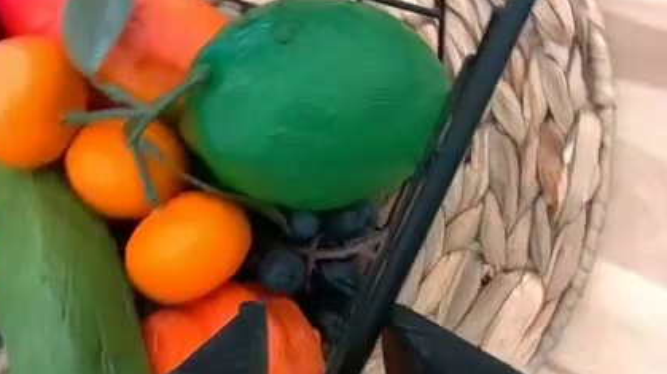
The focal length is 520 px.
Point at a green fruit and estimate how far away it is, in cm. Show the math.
Position in the image: (312, 112)
Edges: (290, 208), (339, 0)
Size in the image = √((339 - 290)² + (208 - 0)²) = 214 px
True size ≈ 6.5 cm
Distance = focal length × true size / size in the image = 520 × 6.5 / 214 = 15.8 cm
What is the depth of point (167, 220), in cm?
17.1
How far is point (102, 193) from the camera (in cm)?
17.5
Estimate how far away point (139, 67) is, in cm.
17.4
